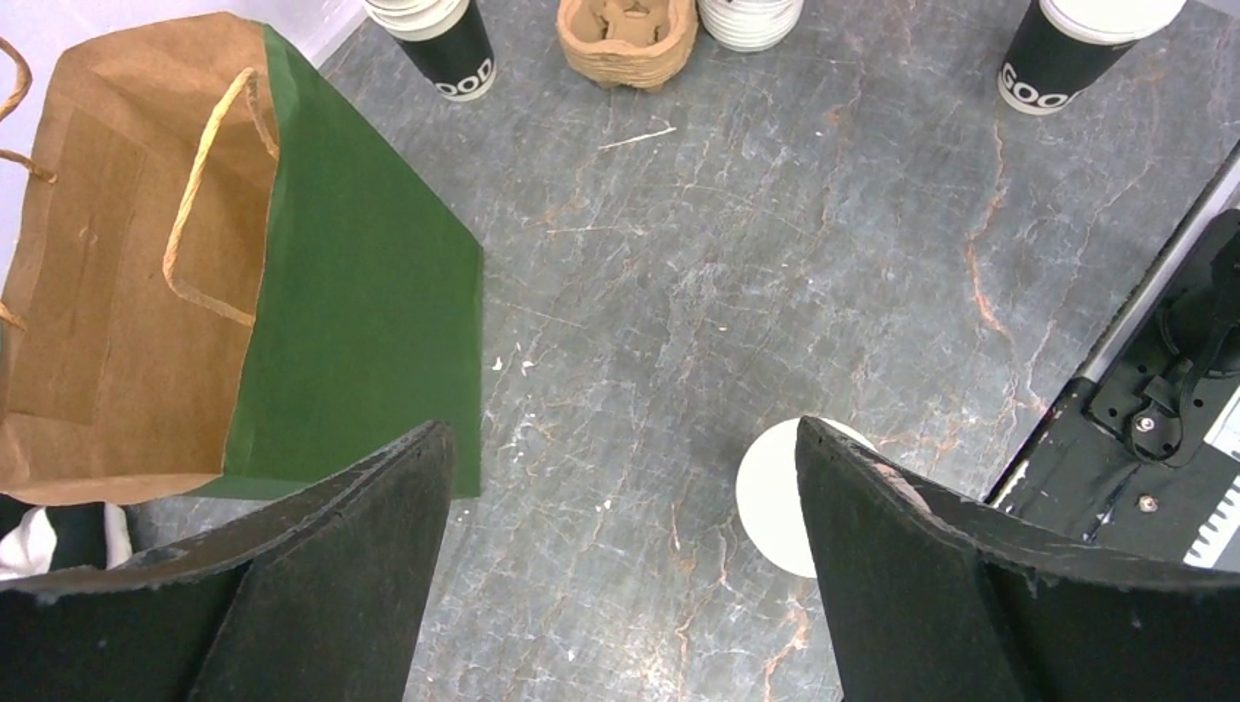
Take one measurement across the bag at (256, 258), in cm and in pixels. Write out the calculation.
True size ≈ 28.2 cm
Endpoints: (15, 258), (480, 258)
Apparent size = 480 - 15 = 465 px
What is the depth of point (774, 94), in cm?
54.9
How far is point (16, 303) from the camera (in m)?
0.273
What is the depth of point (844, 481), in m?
0.114
